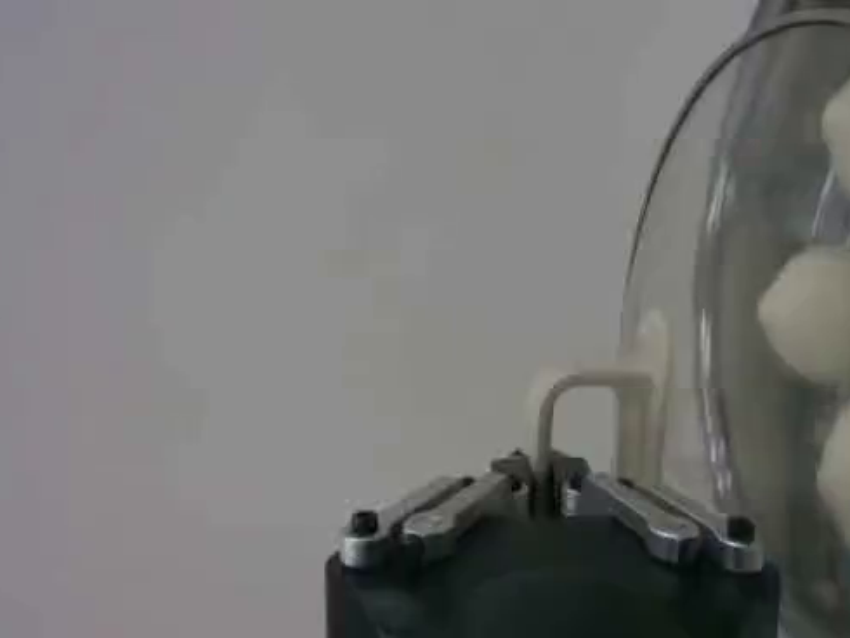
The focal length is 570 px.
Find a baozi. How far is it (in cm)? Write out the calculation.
Position in the image: (828, 312)
Edges: (823, 247), (823, 384)
Size in pixels = 384 - 247 = 137 px
Real size ≈ 7.4 cm
Distance = focal length * real size / size in pixels = 570 * 7.4 / 137 = 30.8 cm
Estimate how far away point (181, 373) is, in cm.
55.4
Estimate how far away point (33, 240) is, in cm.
54.8
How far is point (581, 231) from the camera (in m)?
0.542
